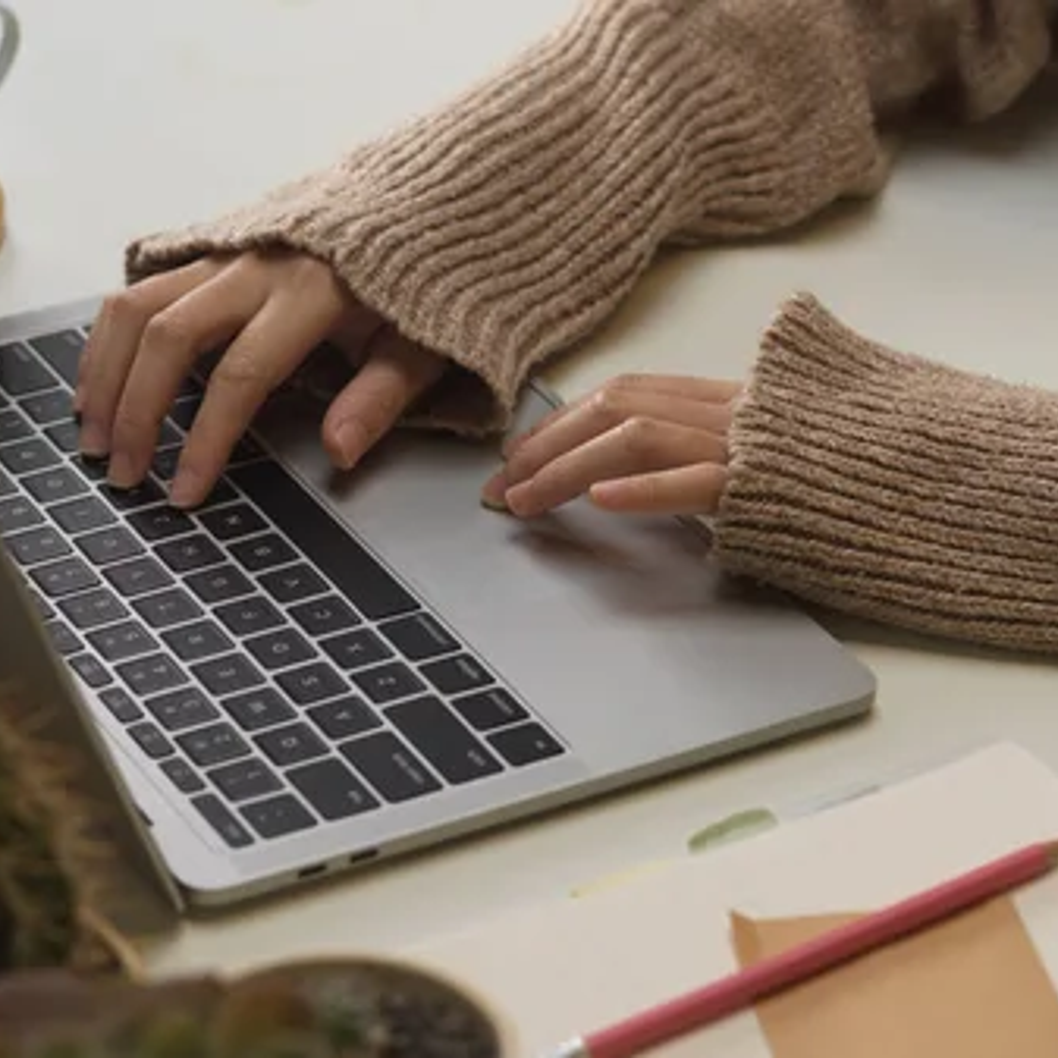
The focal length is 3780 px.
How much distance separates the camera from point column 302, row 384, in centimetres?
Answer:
Looks like 133 centimeters.
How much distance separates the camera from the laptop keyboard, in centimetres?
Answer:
Looks like 121 centimeters.
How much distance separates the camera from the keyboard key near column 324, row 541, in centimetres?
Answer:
Looks like 125 centimeters.
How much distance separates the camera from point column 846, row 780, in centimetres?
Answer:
Looks like 116 centimeters.
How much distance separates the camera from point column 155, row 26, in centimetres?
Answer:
Looks like 157 centimeters.
